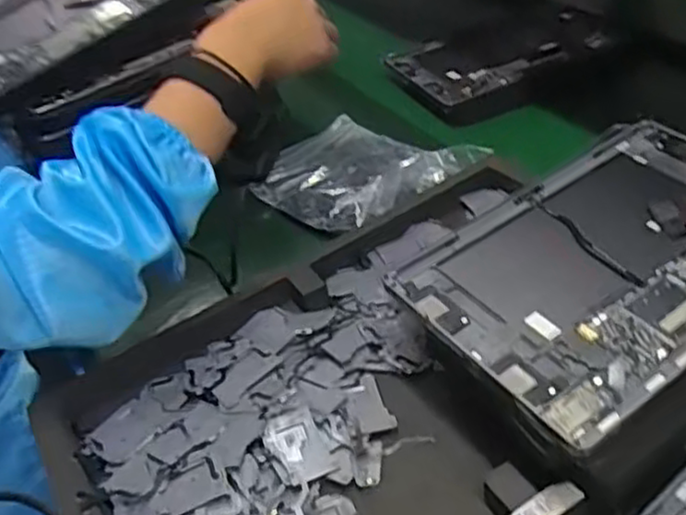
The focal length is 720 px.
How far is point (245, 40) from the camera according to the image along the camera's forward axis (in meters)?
0.532

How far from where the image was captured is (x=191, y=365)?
531mm

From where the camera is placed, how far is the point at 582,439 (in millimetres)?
349

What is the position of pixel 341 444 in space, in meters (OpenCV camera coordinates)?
(0.000, 0.117, 0.454)

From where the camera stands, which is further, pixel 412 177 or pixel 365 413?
pixel 412 177

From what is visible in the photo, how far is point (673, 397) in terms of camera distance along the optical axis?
0.369 meters

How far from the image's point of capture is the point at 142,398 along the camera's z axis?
20.32 inches

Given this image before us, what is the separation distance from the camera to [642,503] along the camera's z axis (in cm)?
38.0

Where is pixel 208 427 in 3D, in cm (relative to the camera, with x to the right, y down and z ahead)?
(-8.5, 10.9, 46.9)

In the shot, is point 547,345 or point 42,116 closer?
point 547,345

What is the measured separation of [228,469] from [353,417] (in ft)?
0.276

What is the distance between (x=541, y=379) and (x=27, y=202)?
323mm

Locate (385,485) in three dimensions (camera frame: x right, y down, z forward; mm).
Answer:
(26, 138, 438)

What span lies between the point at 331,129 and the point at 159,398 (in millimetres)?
358

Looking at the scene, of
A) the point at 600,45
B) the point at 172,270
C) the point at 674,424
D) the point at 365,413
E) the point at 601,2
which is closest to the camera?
the point at 674,424

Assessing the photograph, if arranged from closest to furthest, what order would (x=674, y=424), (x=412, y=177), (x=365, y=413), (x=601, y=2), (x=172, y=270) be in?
(x=674, y=424)
(x=365, y=413)
(x=172, y=270)
(x=412, y=177)
(x=601, y=2)

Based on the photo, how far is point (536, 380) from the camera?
0.381 meters

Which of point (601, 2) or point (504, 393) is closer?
point (504, 393)

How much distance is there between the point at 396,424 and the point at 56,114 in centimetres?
42.3

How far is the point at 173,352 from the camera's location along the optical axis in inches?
21.08

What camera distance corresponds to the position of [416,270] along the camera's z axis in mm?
463

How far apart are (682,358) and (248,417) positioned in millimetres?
266

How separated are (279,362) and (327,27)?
29.2cm
